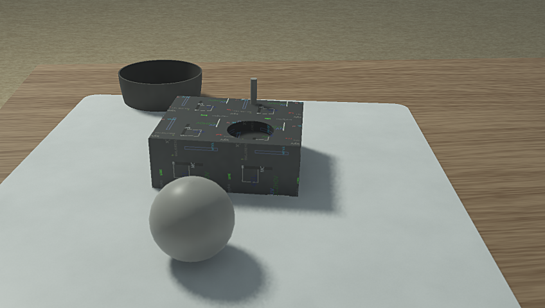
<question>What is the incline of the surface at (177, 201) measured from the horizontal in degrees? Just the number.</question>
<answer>36</answer>
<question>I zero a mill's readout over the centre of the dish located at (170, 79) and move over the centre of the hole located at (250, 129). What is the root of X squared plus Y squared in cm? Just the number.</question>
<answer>22.5</answer>
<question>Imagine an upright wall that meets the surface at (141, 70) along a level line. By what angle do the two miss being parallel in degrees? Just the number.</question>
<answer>4</answer>
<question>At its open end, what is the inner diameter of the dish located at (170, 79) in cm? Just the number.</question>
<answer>9.3</answer>
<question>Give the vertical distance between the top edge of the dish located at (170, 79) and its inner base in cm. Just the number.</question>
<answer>2.9</answer>
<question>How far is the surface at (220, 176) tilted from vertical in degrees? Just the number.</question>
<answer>0</answer>
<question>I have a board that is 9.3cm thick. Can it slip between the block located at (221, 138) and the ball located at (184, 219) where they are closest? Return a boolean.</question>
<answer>False</answer>
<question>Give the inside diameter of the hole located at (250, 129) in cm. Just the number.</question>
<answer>4.0</answer>
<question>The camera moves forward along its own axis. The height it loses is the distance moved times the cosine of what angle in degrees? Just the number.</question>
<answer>64</answer>
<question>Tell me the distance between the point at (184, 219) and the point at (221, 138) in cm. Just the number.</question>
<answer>11.6</answer>
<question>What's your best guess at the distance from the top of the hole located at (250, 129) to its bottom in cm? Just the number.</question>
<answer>1.0</answer>
